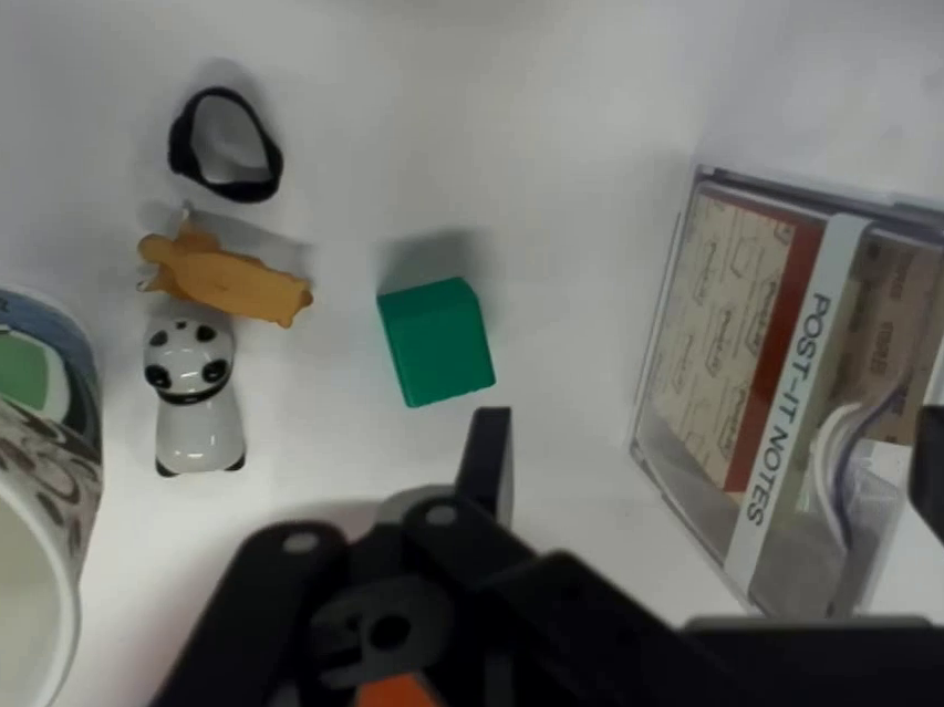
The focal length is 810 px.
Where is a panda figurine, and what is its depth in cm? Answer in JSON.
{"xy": [189, 346], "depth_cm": 24.0}
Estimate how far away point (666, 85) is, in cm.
27.7
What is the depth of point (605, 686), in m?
0.08
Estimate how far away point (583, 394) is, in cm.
30.6
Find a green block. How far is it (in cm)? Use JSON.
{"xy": [431, 313], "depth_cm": 25.0}
